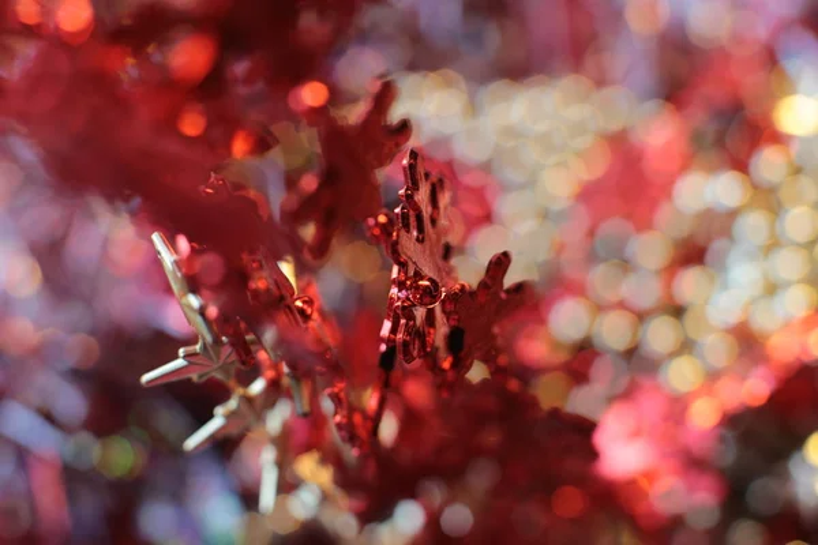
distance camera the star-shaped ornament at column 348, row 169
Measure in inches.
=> It's roughly 4.0 in from the lens.
